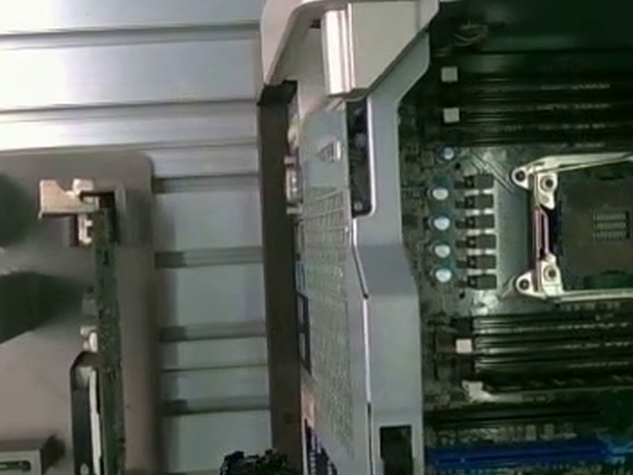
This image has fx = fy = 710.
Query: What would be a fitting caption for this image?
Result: An open computer beside a circuit board standing in a grey fixture.
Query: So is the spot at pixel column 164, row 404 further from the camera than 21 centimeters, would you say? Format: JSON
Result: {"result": true}
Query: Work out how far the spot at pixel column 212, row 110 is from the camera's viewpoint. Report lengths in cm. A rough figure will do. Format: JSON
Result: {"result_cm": 38}
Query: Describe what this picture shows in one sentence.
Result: An open computer case with a metal frame and a motherboard sits on the right, while a grey fixture holding a thin circuit board upright stands on the left over a ridged metallic surface.
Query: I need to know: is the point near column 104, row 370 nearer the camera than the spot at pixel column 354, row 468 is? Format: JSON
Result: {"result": false}
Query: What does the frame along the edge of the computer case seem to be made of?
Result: Metal
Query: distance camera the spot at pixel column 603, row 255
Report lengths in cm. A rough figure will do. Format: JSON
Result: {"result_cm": 38}
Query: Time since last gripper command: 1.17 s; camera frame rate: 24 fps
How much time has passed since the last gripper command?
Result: 1.17 s have passed since the last gripper command.
